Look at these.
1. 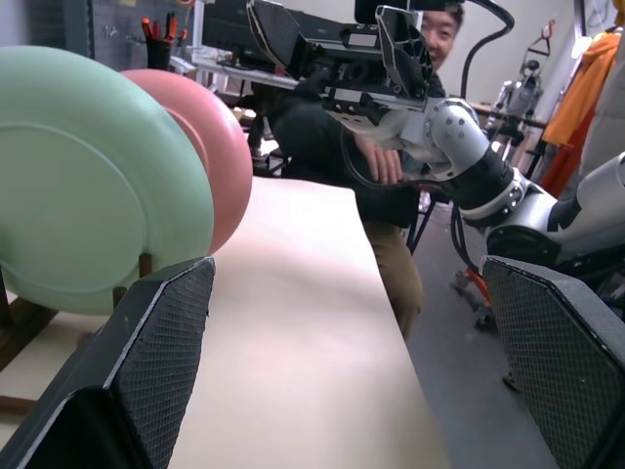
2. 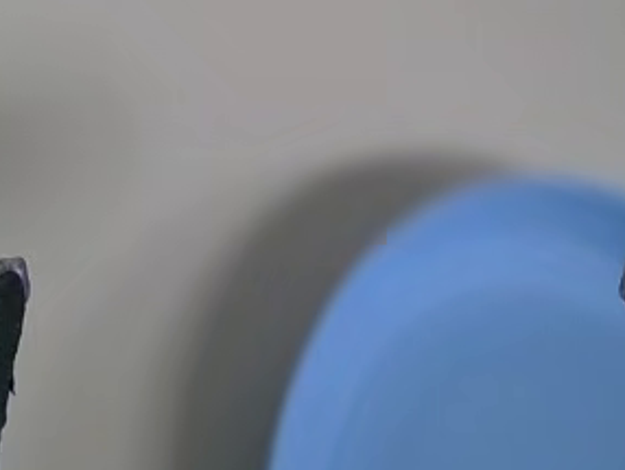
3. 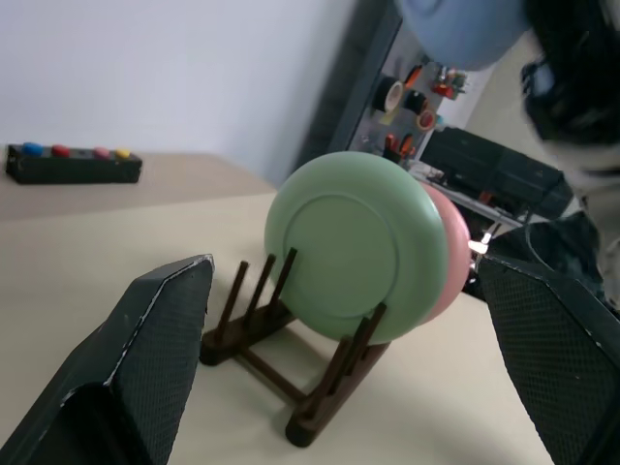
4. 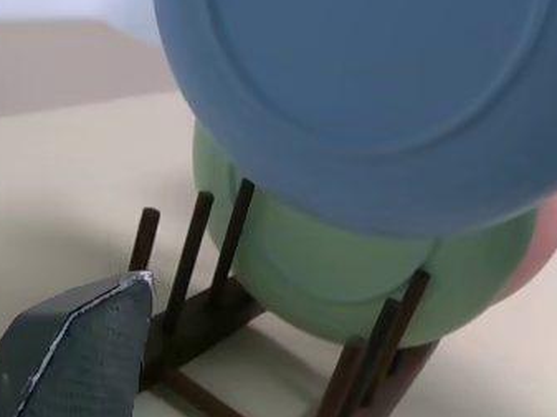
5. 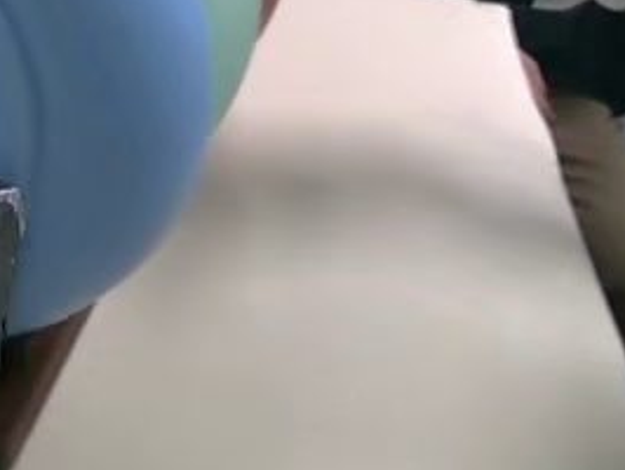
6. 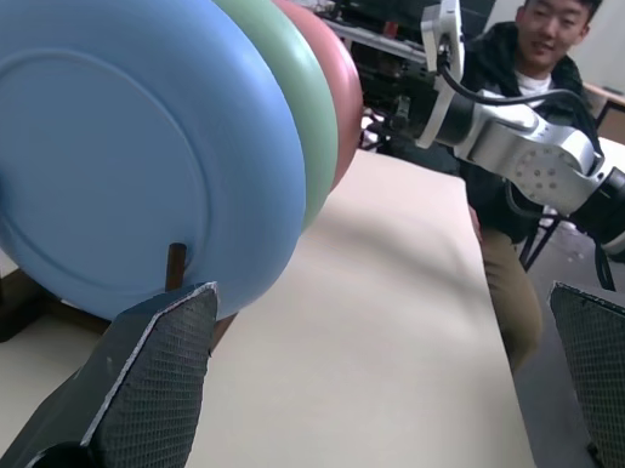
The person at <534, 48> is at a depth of 101.6 cm.
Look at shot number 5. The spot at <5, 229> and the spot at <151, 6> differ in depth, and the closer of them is the spot at <5, 229>.
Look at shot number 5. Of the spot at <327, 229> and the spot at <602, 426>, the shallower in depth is the spot at <602, 426>.
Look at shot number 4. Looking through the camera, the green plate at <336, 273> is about 33.6 cm away.
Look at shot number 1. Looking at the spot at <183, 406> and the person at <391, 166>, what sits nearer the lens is the spot at <183, 406>.
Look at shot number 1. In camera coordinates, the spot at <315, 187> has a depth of 73.9 cm.
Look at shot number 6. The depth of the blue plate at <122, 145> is 21.2 cm.
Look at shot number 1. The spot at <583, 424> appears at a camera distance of 6.4 cm.
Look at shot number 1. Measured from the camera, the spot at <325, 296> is 42.0 cm away.
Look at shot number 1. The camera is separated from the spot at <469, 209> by 37.6 cm.
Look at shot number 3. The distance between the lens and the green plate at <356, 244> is 33.7 cm.
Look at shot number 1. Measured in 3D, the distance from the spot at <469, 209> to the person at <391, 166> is 46.1 cm.
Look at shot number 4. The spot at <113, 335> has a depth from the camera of 8.6 cm.
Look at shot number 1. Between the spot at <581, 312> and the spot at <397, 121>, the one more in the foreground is the spot at <581, 312>.
